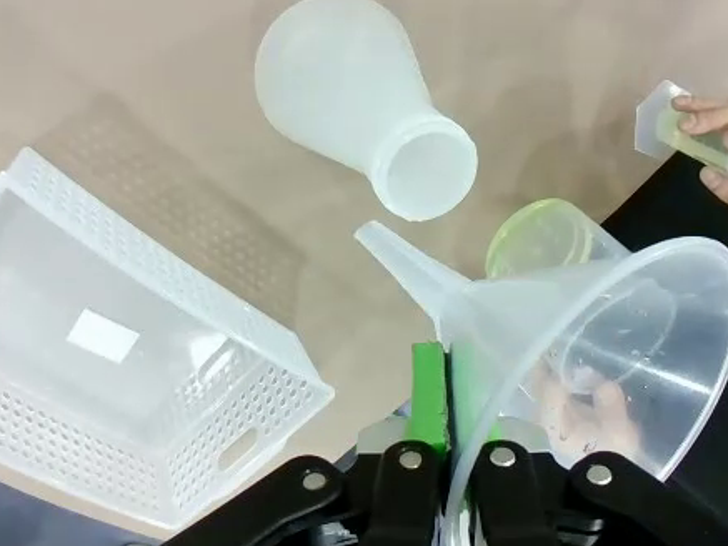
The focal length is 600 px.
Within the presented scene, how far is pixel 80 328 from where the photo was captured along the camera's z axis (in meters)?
0.43

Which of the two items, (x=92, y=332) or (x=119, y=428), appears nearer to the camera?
(x=92, y=332)

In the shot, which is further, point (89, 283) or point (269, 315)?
point (269, 315)

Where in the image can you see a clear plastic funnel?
(610, 342)

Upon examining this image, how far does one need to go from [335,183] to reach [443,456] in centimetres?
34.3

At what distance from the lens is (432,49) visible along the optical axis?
0.40 metres

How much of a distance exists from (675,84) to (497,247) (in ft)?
0.75

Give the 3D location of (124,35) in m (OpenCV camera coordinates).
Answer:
(-0.150, -0.141, 0.330)

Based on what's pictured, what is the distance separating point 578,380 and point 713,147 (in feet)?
1.13

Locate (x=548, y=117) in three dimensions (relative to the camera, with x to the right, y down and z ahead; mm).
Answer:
(148, -125, 459)

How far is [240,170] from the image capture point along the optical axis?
407mm

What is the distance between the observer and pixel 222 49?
13.99 inches

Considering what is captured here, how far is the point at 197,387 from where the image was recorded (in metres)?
0.51

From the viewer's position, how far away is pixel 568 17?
1.350 ft

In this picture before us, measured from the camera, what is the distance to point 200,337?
1.564 feet

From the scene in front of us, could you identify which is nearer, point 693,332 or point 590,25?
point 693,332

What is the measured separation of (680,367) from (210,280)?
362 mm

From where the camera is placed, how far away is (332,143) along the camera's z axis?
301 mm
